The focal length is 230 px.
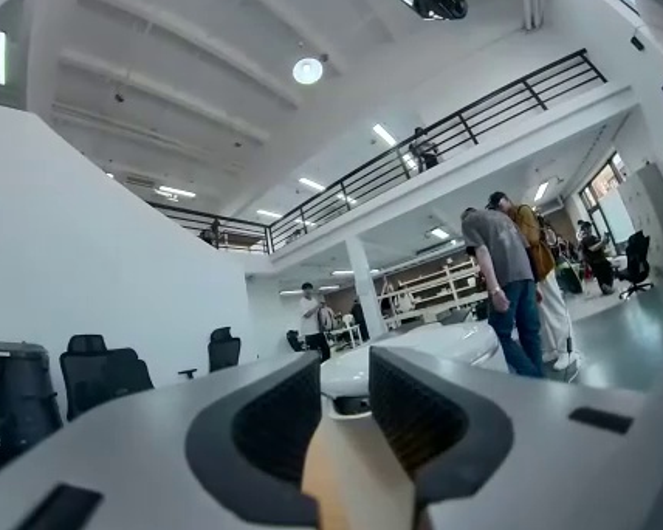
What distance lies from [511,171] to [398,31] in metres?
3.839

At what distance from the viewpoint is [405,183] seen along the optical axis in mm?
3790

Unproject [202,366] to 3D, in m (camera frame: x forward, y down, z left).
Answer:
(2.631, 1.273, 1.580)

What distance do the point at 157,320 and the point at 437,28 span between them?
7.249 m

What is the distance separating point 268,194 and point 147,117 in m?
4.252

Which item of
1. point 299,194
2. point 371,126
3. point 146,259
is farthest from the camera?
point 299,194

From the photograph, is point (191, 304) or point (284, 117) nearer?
point (191, 304)

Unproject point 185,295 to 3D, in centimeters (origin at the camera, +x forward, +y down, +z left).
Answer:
(274.7, 41.8, 185.4)

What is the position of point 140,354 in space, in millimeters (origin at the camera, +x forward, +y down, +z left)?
(2093, 1003, 2036)

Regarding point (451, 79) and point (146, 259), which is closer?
point (146, 259)

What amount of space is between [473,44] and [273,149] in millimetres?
5782

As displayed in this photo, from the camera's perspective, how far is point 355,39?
3.714 meters

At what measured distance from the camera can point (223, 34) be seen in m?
3.102

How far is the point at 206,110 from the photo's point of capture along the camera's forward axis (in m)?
4.554

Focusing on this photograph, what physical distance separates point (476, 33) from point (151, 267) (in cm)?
715.9

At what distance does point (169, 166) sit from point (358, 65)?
603.4 centimetres

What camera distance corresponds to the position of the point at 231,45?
337.7 cm

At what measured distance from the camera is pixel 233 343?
2647 mm

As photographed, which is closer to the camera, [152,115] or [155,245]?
[155,245]

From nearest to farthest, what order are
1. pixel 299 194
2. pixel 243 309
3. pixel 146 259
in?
pixel 146 259
pixel 243 309
pixel 299 194

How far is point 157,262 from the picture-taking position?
2.540 metres

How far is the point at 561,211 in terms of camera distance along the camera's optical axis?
5860mm

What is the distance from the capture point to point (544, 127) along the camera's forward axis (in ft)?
7.920
